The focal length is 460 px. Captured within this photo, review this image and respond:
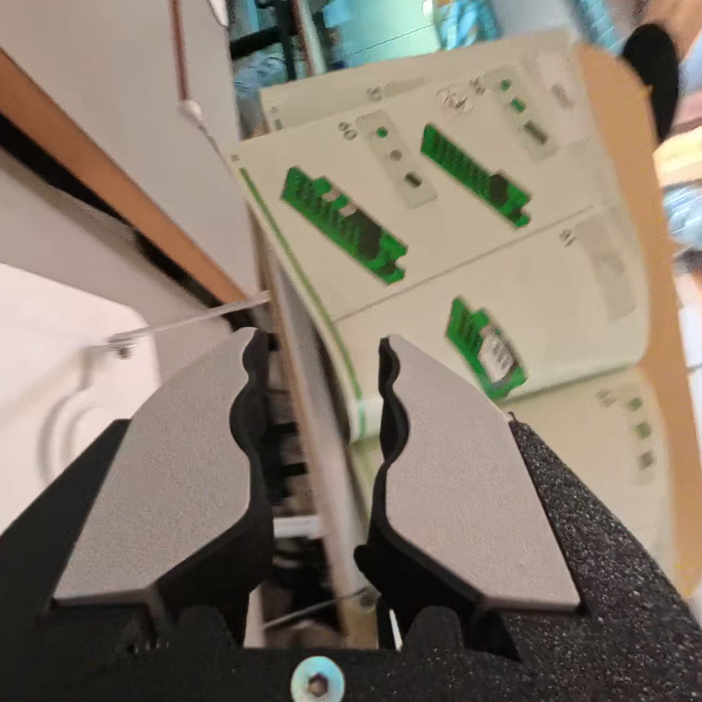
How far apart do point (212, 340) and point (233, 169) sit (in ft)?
1.106

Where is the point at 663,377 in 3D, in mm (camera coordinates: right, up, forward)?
(179, -17, 277)

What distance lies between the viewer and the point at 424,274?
0.210 metres

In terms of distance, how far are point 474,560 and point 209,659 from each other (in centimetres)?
3.8

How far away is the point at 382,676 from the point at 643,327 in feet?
0.869

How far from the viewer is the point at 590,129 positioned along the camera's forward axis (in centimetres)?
26.6

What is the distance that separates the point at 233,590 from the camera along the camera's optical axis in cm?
6.9

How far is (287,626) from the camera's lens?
207.8 cm

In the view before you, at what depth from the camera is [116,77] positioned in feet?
1.106

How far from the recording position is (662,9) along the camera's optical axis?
3959mm

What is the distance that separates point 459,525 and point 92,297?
325 millimetres

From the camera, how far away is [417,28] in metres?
5.038

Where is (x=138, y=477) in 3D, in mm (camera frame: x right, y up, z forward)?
(-37, -22, 76)

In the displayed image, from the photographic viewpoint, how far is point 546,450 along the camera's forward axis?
0.290 feet

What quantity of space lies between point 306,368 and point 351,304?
0.050m

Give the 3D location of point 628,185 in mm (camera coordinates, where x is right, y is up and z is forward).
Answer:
(154, 91, 272)

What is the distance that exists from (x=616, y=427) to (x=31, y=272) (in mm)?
351

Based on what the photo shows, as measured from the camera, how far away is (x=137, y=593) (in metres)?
0.058
